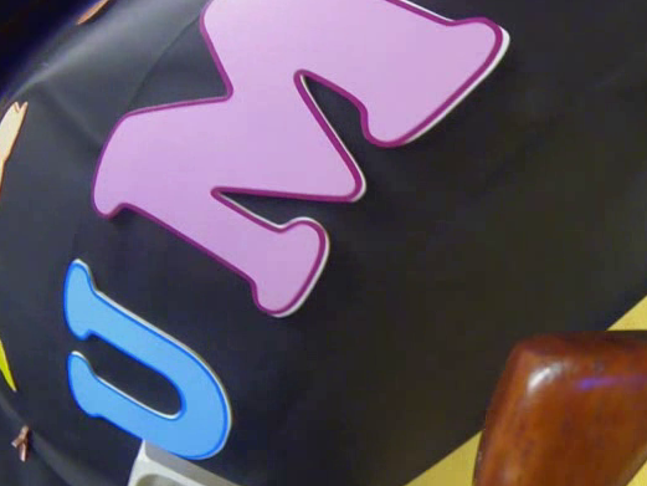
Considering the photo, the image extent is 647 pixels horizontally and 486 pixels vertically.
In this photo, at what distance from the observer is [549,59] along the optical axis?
28.5 cm

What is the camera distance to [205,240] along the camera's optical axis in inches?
15.20

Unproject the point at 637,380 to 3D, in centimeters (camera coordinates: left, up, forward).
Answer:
(-4.7, -2.3, 4.3)

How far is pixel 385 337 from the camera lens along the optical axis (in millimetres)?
415

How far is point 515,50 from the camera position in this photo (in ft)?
0.942

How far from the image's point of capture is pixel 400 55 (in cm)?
29.7

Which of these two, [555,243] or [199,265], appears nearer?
[555,243]

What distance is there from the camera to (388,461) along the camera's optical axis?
0.518 metres

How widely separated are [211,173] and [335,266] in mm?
160

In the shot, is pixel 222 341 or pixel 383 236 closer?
pixel 383 236

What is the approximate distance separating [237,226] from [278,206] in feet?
0.150

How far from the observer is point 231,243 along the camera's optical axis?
38.2 cm

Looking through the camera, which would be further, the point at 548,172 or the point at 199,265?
the point at 199,265

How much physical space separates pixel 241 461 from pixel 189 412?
4.62 inches

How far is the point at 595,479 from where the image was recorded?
4.2cm

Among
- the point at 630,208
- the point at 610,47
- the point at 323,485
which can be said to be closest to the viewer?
the point at 610,47

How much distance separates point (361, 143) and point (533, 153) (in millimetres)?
152

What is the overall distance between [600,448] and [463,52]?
33.0cm

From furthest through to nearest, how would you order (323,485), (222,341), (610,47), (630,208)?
(323,485), (222,341), (630,208), (610,47)

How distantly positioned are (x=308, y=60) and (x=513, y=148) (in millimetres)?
203

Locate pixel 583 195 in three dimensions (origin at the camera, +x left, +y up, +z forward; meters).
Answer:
(-0.239, 0.063, 0.323)

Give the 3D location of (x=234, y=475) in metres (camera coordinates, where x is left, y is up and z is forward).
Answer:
(0.176, -0.365, 0.510)

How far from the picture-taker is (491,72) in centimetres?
29.4
